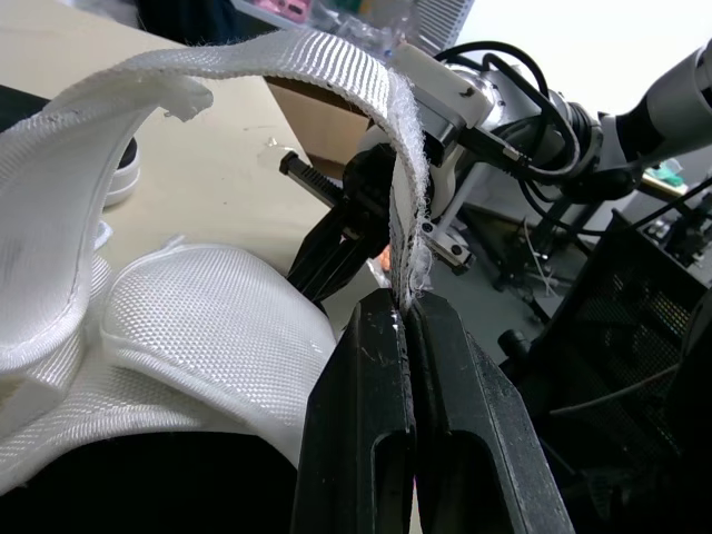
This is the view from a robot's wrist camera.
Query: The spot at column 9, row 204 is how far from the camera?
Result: about 0.085 meters
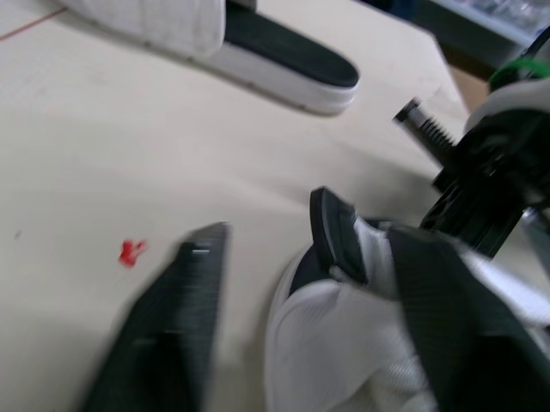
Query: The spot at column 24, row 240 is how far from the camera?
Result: about 0.132 meters
